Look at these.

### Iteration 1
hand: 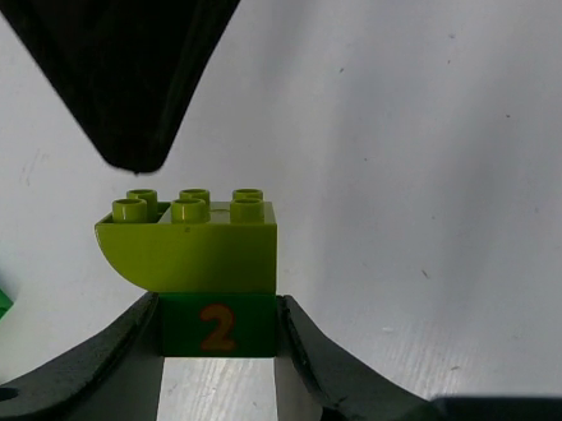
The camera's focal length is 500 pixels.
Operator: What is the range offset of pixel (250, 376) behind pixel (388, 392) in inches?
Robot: 9.2 inches
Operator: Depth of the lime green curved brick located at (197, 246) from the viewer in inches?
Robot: 5.0 inches
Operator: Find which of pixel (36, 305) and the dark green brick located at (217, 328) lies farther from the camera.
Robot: Pixel (36, 305)

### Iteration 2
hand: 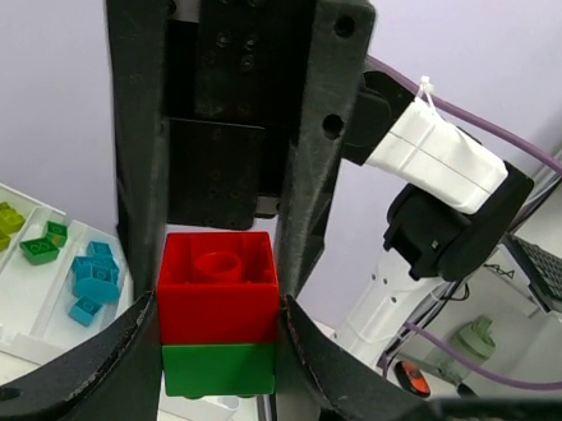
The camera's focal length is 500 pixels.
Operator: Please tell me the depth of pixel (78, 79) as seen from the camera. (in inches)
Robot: 28.1 inches
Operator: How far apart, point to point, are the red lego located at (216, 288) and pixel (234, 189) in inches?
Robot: 3.5 inches
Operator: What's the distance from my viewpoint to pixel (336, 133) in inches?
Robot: 7.0 inches
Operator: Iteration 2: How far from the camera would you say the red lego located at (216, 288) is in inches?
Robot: 5.0 inches
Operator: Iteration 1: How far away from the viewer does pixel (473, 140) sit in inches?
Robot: 12.3 inches
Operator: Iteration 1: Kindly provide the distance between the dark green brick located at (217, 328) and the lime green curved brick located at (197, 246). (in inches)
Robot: 0.9 inches
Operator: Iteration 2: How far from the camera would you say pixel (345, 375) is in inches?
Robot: 3.4 inches
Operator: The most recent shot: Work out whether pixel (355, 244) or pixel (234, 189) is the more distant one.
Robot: Pixel (355, 244)
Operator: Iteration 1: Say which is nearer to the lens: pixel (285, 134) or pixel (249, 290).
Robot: Pixel (249, 290)
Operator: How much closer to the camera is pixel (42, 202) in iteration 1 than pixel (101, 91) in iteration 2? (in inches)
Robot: 15.2 inches
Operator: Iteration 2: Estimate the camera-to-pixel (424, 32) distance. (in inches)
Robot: 29.5 inches
